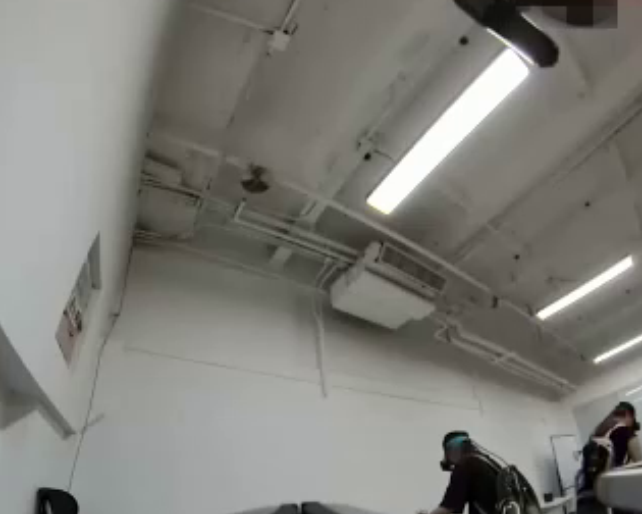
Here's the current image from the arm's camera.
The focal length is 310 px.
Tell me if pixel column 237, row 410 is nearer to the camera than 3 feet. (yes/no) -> no
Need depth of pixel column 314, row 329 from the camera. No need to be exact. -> approx. 9 feet
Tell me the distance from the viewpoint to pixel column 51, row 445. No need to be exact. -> approx. 3 feet
